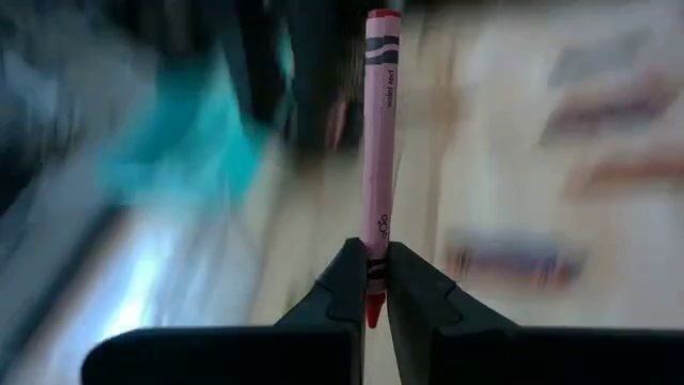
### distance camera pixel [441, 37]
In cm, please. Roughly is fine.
51 cm

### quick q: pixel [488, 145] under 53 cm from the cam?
yep

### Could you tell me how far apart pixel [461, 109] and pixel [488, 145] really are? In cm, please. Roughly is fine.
7 cm

